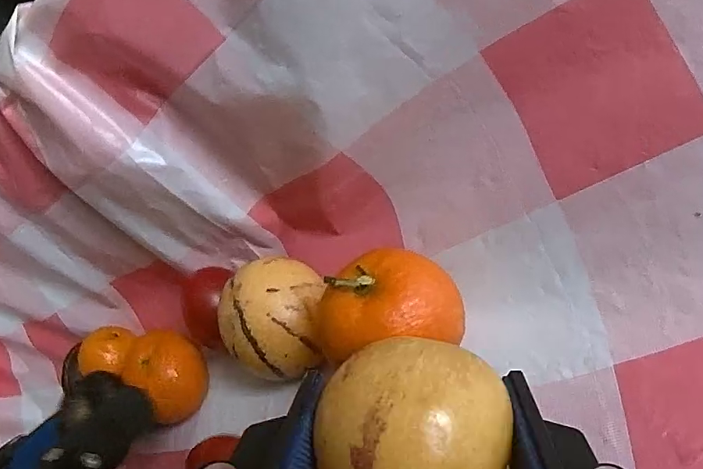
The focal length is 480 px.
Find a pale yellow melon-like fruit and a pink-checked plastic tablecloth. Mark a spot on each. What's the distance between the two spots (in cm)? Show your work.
Pale yellow melon-like fruit: at (413, 434), depth ≈ 8.8 cm
Pink-checked plastic tablecloth: at (599, 99), depth ≈ 12.9 cm
Offset across the image ≈ 9.8 cm
Depth offset = 12.9 - 8.8 = 4.1 cm
Distance = sqrt(offset across the image^2 + depth offset^2) = sqrt(9.8^2 + 4.1^2) = 10.6 cm
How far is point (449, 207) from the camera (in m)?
0.161
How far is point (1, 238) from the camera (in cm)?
18.9
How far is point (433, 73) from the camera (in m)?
0.140
